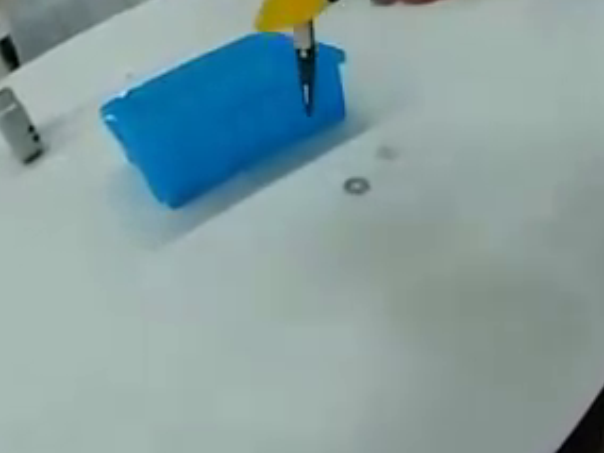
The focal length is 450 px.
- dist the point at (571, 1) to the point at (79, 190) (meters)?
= 0.678
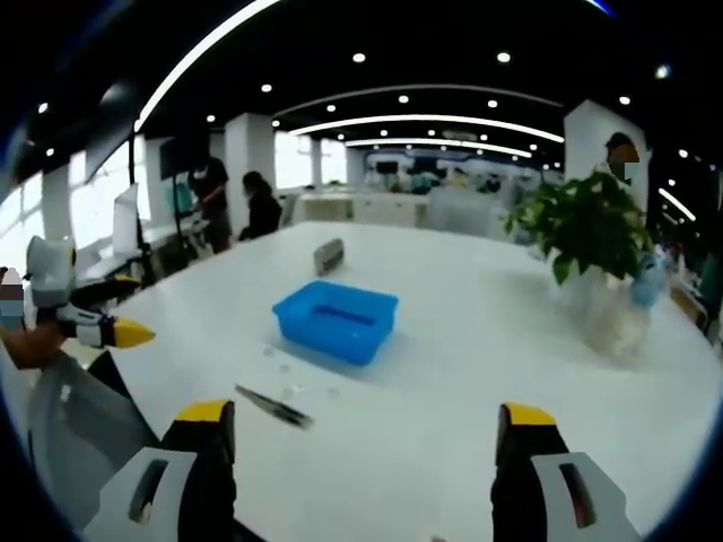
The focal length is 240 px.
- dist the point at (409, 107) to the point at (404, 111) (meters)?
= 0.127
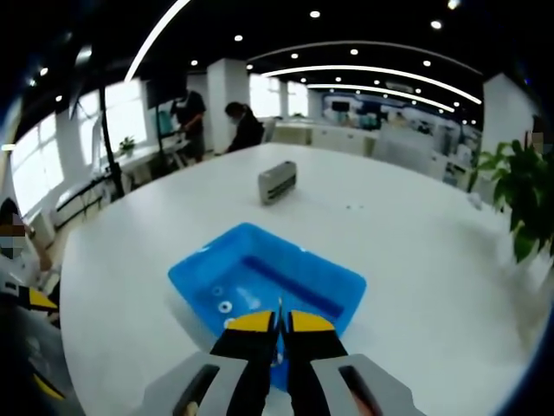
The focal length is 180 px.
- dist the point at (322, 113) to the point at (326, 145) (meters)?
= 4.078
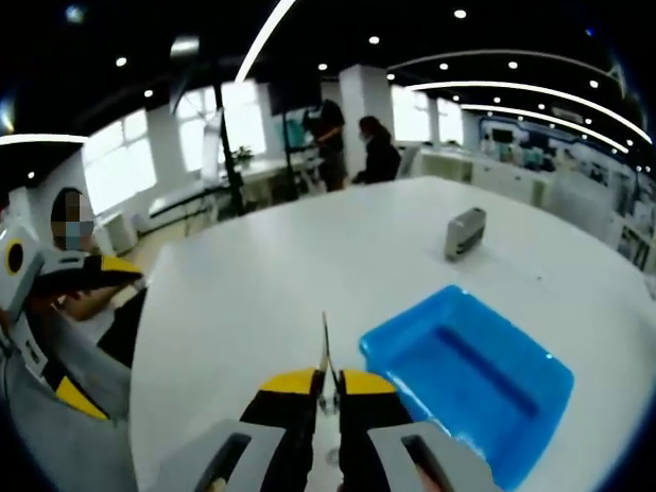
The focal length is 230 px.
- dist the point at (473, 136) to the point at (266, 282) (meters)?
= 6.868
